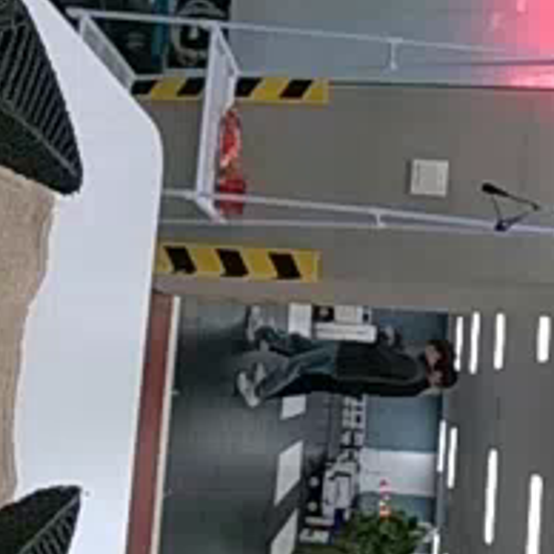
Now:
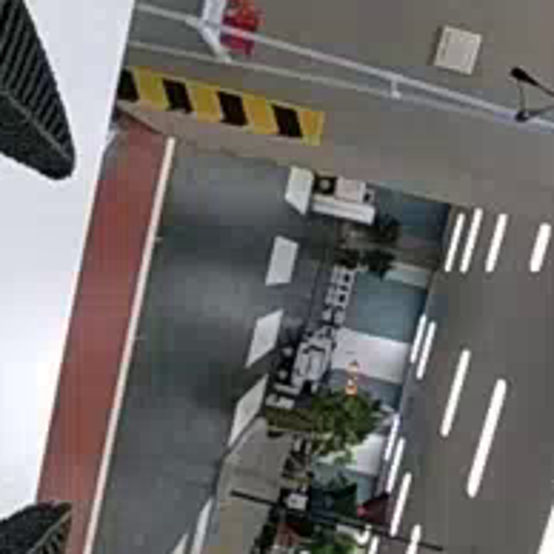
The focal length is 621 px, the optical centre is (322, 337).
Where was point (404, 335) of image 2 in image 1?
[427, 446]
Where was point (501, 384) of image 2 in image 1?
[535, 479]
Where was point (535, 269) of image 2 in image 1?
[543, 360]
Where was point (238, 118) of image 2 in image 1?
[238, 270]
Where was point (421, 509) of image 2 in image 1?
out of view
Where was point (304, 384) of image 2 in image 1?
[335, 513]
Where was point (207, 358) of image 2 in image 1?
[234, 502]
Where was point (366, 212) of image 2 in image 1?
[368, 331]
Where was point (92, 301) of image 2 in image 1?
hidden
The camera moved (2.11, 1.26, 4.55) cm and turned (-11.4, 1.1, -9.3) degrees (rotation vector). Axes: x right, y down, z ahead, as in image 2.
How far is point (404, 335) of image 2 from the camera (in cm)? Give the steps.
Match in image 1: (427, 446)
Lens distortion: small
Corrected for the turn = (427, 446) rotated by (11.4, -1.1, 9.3) degrees = (404, 336)
Parallax in y = 336 - 335 = 1 px, too small to triangulate
Depth by eye ~ 1376.8 cm
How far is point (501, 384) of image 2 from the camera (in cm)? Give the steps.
Match in image 1: (535, 479)
Lens distortion: small
Corrected for the turn = (535, 479) rotated by (11.4, -1.1, 9.3) degrees = (501, 383)
Parallax in y = 383 - 384 = -1 px, too small to triangulate
Depth by eye ~ 642.7 cm
